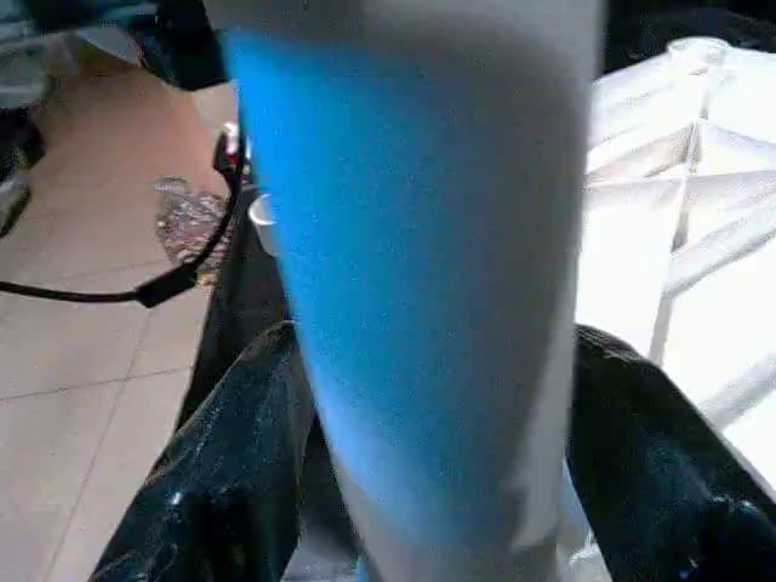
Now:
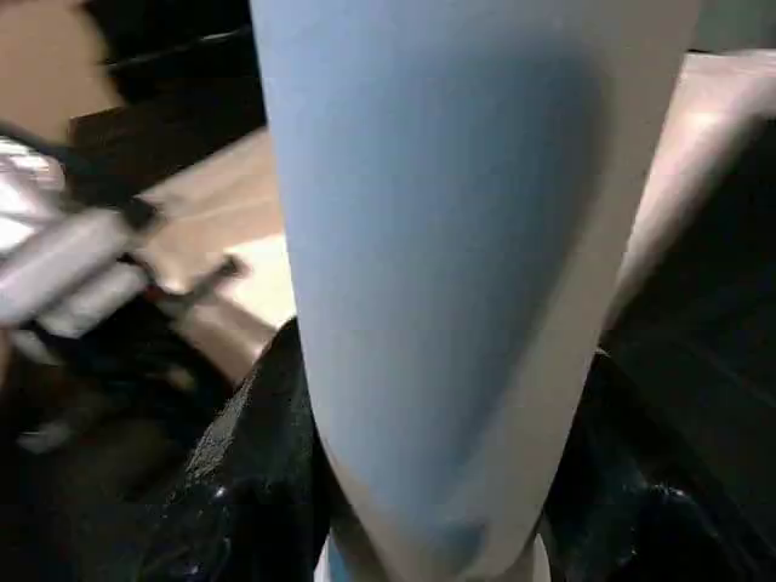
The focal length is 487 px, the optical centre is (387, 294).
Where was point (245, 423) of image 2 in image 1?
on the gripper
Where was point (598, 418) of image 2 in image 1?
on the gripper
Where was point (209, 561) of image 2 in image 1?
on the gripper
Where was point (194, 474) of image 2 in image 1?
on the gripper
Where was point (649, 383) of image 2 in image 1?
out of view
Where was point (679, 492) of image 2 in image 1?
on the gripper
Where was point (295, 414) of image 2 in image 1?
on the gripper
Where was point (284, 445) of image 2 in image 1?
on the gripper
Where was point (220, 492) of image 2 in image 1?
on the gripper
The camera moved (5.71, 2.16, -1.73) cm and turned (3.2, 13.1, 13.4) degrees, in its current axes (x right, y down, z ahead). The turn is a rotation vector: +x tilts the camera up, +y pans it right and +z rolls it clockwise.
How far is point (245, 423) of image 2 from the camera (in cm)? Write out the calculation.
In image 1: it moves with the camera, so can't triangulate
Depth by eye ≈ 6.5 cm
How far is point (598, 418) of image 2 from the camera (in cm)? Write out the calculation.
In image 1: it moves with the camera, so can't triangulate
Depth by eye ≈ 6.8 cm
